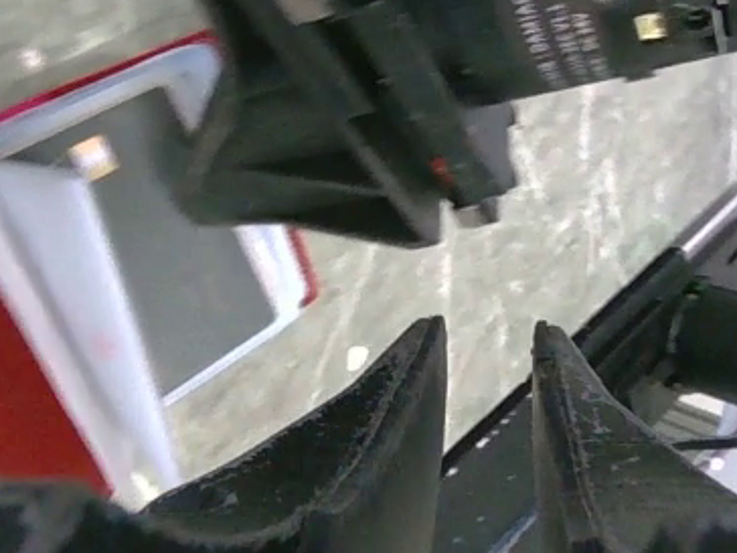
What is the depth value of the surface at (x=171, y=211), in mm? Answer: 290 mm.
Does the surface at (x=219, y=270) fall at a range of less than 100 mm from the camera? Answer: No.
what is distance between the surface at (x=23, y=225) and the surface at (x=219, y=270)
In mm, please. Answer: 65 mm.
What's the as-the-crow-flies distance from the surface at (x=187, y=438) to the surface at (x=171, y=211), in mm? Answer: 82 mm.
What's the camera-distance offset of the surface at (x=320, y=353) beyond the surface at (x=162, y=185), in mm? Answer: 61 mm.
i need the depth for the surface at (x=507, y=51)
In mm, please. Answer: 172 mm.
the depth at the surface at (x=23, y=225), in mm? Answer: 263 mm.
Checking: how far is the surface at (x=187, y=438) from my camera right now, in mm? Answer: 319 mm.
